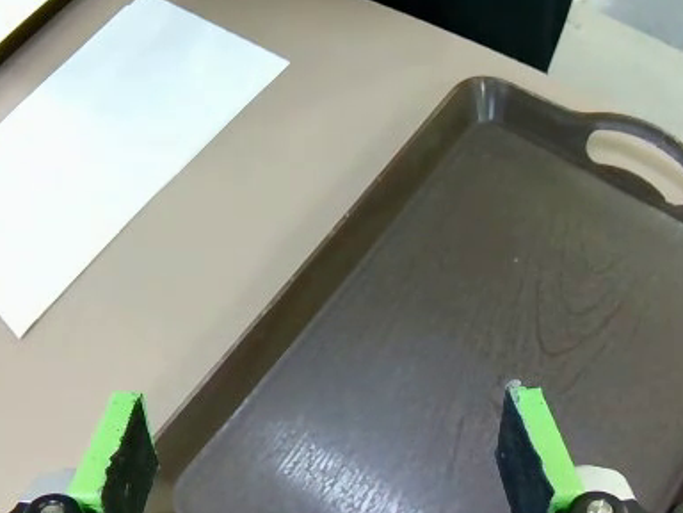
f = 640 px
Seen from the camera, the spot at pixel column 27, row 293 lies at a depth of 46 centimeters.
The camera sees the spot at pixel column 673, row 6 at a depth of 170 centimeters.
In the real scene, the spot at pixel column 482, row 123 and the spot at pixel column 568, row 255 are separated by 12 centimeters, point to point.
